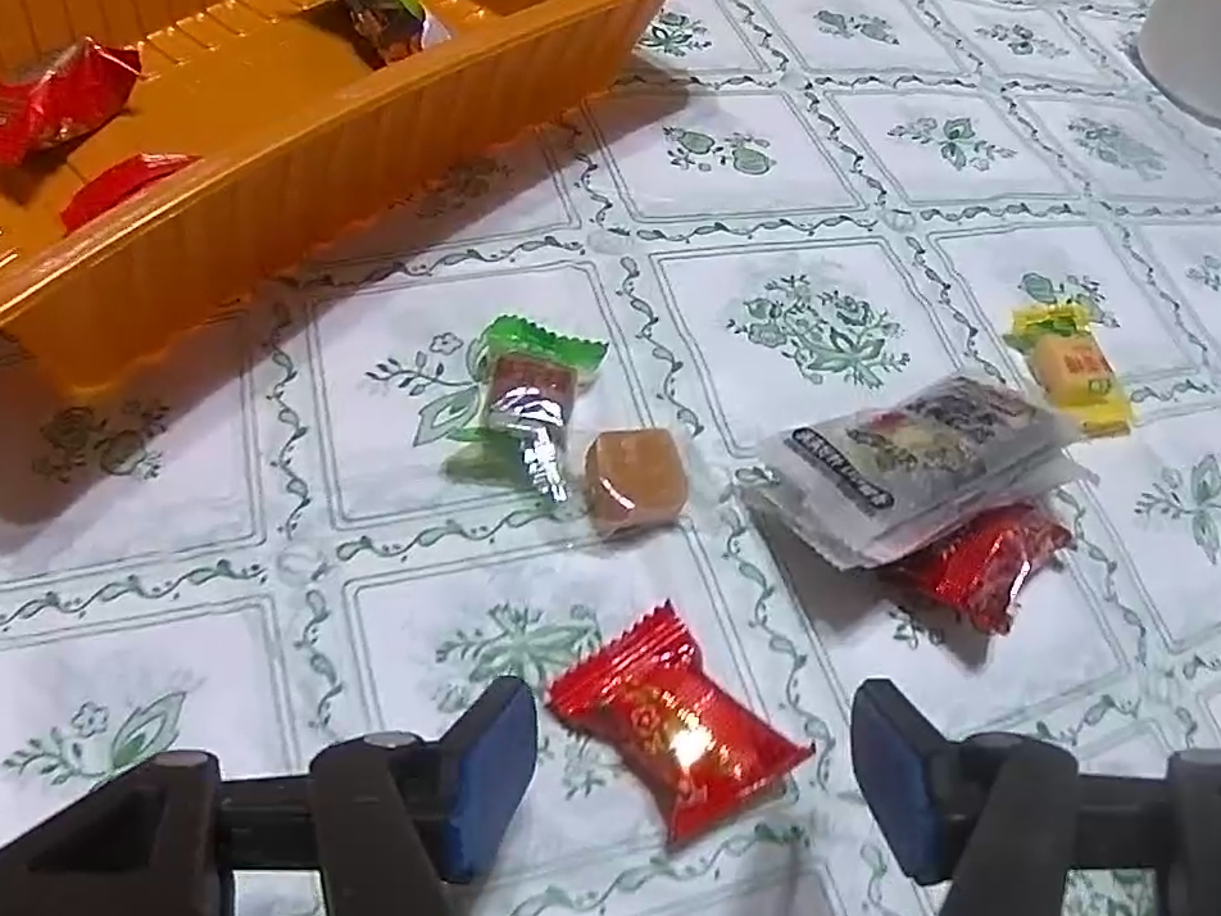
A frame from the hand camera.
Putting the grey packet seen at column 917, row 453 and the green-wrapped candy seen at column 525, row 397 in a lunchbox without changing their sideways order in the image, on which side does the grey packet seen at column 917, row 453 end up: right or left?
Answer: right
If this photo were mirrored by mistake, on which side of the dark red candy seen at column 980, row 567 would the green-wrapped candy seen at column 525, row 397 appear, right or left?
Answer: right
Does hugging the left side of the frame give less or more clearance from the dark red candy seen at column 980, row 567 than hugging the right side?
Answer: more
